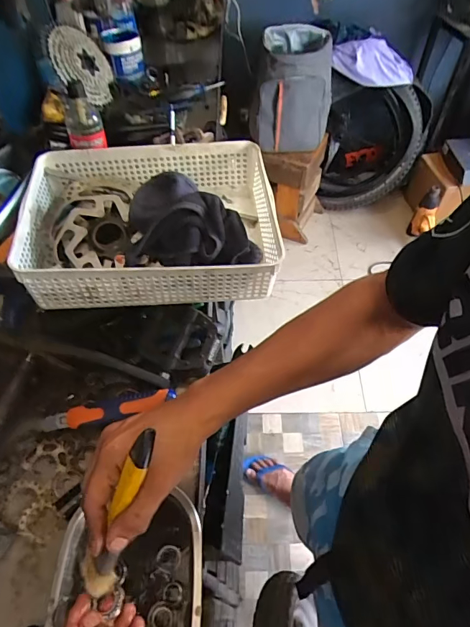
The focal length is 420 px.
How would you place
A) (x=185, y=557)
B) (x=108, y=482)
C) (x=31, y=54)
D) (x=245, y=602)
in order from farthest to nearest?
1. (x=245, y=602)
2. (x=31, y=54)
3. (x=185, y=557)
4. (x=108, y=482)

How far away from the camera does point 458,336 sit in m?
0.25

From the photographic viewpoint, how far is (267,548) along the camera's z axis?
1.21m

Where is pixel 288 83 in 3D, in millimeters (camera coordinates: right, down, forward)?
(186, -798, 1447)

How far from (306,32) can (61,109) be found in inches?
43.78

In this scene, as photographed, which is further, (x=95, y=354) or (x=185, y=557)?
(x=95, y=354)

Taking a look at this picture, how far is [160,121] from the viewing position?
3.085 feet

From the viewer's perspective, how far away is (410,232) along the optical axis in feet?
6.18

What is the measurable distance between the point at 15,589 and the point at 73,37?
41.55 inches

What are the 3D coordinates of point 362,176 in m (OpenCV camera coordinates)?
(0.651, -0.699, 2.127)

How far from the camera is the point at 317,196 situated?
6.371 feet

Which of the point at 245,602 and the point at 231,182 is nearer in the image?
the point at 231,182

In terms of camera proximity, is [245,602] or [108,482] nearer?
[108,482]

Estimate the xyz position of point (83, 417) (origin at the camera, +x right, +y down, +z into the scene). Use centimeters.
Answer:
(-19.5, 13.4, 53.6)

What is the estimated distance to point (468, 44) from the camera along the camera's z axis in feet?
5.13

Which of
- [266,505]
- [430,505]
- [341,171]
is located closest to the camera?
[430,505]

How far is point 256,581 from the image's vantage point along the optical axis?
1.16m

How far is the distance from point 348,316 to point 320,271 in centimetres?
140.4

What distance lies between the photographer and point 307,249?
1.84 m

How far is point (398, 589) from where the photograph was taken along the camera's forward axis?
27.5cm

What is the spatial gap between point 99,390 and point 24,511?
0.537 ft

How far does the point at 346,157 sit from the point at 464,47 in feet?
2.05

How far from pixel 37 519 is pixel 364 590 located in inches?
14.80
